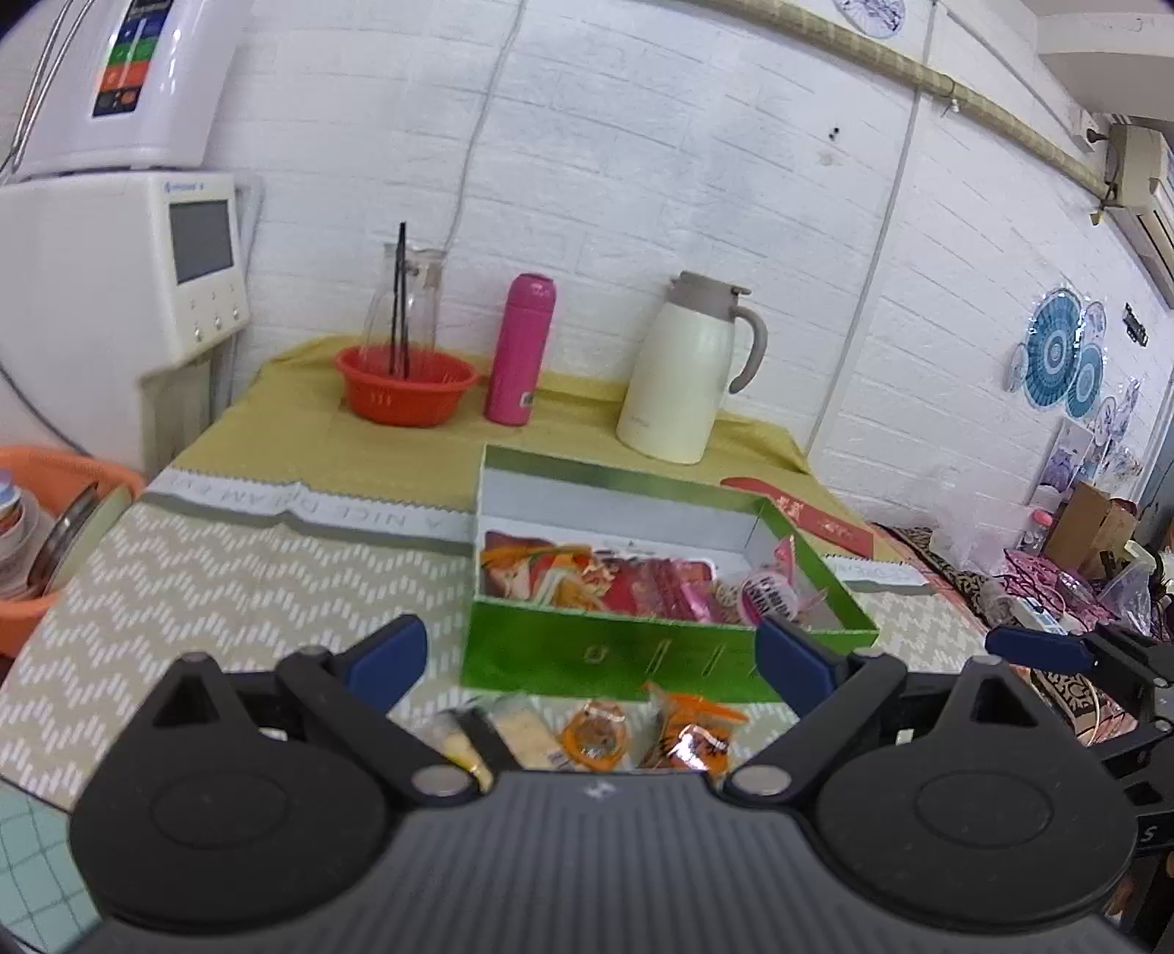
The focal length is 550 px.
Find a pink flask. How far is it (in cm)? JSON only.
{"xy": [532, 293], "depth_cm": 65.5}
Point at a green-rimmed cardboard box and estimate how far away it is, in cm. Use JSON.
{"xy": [523, 647], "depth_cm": 29.1}
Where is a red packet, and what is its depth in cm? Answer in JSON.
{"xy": [813, 518], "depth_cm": 70.4}
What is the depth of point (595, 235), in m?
0.717
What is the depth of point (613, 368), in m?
0.814
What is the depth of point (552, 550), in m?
0.351
